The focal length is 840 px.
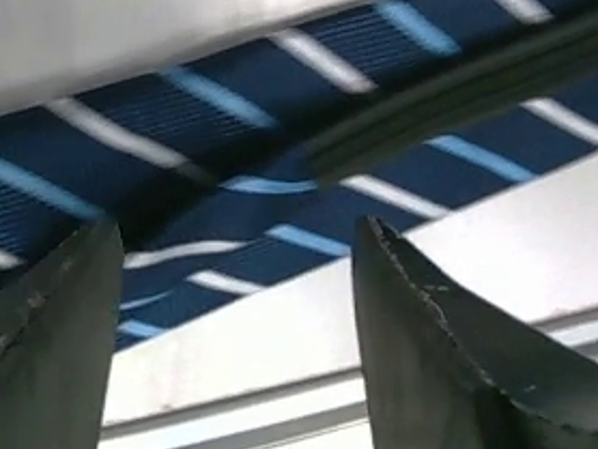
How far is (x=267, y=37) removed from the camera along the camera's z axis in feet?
0.552

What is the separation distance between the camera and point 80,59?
6.25 inches

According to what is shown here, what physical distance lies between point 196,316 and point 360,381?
6.4 centimetres

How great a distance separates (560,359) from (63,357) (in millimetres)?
57

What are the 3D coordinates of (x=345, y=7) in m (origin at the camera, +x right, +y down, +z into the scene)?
(0.009, -0.046, 0.175)

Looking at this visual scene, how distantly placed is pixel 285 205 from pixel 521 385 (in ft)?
0.368

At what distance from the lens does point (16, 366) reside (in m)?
0.084

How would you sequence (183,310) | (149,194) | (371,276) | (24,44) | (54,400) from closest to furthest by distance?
1. (54,400)
2. (371,276)
3. (24,44)
4. (149,194)
5. (183,310)

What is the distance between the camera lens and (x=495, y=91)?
192mm

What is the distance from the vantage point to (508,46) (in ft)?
0.612

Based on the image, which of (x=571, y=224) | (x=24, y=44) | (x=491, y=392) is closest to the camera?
(x=491, y=392)

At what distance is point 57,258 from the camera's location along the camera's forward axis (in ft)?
0.395

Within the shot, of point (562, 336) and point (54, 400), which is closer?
point (54, 400)

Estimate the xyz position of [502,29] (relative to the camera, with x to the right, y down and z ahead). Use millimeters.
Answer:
(45, -44, 187)

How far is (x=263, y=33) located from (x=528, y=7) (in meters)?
0.061

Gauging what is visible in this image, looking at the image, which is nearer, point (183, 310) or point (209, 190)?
point (209, 190)

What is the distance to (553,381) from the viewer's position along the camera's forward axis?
0.080 metres

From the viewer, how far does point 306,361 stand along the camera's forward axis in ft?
0.770

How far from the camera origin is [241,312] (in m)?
0.215

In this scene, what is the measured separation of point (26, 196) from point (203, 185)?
0.037 meters

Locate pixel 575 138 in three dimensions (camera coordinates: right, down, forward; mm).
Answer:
(68, -22, 214)

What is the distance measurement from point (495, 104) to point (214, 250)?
2.83 inches
